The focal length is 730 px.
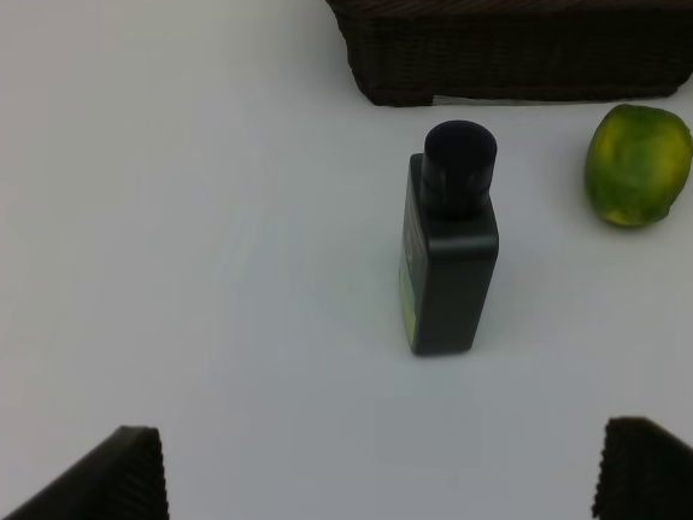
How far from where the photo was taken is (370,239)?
18.16 inches

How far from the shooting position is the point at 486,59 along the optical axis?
1.608 feet

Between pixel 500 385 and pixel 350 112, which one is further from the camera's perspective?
pixel 350 112

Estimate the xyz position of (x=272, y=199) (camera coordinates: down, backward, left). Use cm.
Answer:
(-4.0, -48.1, 4.8)

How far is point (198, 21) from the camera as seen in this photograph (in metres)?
0.594

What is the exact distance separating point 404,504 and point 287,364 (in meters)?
0.099

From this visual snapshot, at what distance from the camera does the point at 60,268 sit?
44.7 cm

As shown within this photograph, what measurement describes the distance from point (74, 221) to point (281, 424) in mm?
195

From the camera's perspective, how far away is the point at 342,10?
45.7 cm

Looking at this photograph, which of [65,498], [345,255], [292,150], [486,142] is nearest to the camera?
[65,498]

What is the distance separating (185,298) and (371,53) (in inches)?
7.87

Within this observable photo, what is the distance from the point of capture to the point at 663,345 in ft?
1.360

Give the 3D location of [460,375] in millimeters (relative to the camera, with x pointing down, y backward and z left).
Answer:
(64, -404, -63)

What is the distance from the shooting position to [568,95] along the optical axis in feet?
1.729

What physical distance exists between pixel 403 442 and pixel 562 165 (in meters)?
0.231

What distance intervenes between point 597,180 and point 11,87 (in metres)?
0.417

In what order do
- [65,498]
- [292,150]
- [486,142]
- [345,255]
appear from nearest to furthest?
[65,498] < [486,142] < [345,255] < [292,150]

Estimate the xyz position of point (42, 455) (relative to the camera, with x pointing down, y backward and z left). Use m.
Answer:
(0.099, -0.377, 0.154)

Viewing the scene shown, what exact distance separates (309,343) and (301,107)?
19.7cm

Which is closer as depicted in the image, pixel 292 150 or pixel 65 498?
pixel 65 498

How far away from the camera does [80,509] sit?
3.63 inches

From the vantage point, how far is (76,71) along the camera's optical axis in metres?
0.556

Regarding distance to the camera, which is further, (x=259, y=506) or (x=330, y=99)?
(x=330, y=99)
